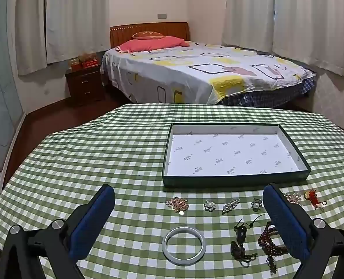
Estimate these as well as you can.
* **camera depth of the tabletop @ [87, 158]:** 45.3 centimeters
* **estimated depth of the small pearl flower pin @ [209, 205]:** 31.0 centimeters
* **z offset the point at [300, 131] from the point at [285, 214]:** 42.4 centimeters
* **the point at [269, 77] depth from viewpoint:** 98.1 centimeters
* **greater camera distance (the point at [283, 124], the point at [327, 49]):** The point at [327, 49]
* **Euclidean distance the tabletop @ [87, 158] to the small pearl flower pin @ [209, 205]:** 34.0 centimeters
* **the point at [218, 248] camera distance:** 24.0 centimeters
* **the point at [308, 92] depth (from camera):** 144.9 centimeters
